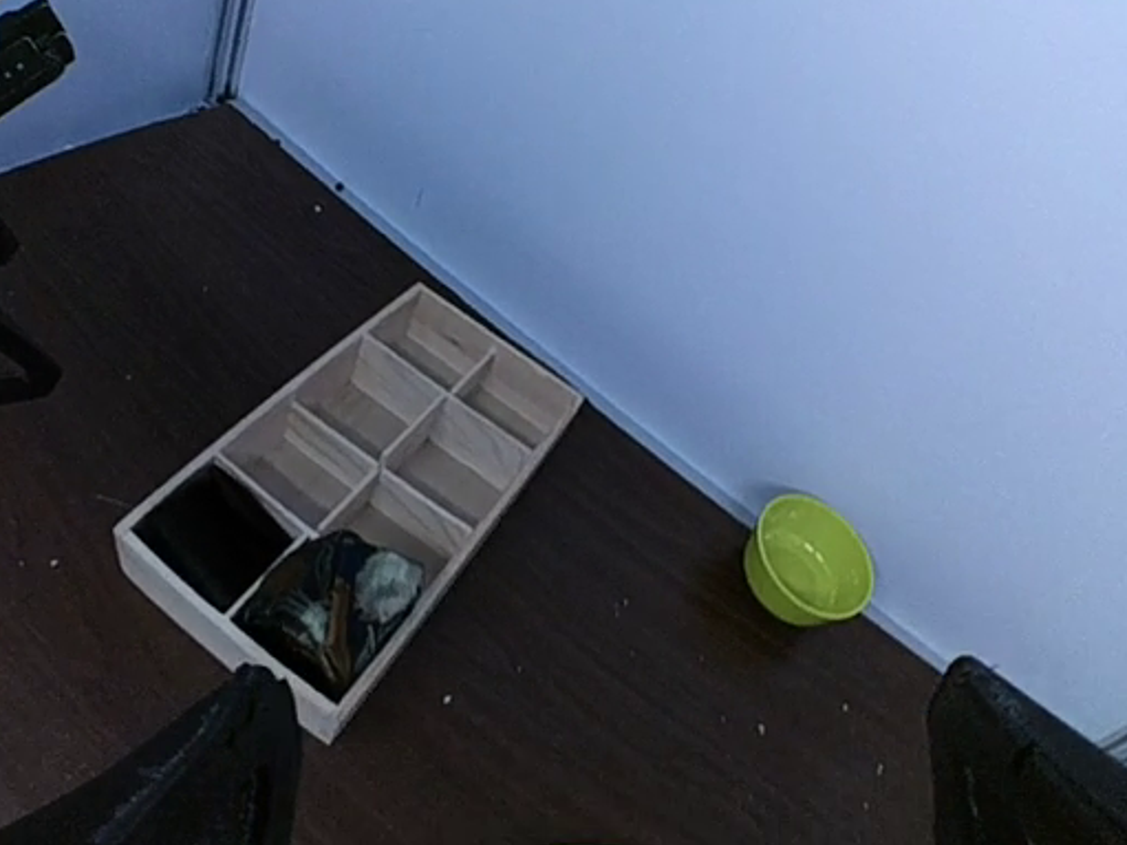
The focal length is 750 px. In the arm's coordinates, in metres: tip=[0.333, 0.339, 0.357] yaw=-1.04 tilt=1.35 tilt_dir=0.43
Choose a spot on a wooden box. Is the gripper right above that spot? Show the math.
Wooden box: at (409, 437)
Where the gripper would land: below the image
Error right in the image ≈ -0.016 m
Error up in the image ≈ 0.295 m
Image right, in the arm's axes = (cos(yaw), sin(yaw)) = (cos(-1.04), sin(-1.04)) = (0.506, -0.862)
Image up, in the arm's axes = (-sin(yaw), cos(yaw)) = (0.862, 0.506)
Move = error right × image right + error up × image up = -0.016 × (0.506, -0.862) + 0.295 × (0.862, 0.506) = (0.246, 0.163) m
Goal = tip + move = (0.333, 0.339) + (0.246, 0.163) = (0.579, 0.502) m
Length of the move = √(0.246² + 0.163²) = 0.295 m
Lined up (within 0.02 m)? 0.295 ≥ 0.02, so no
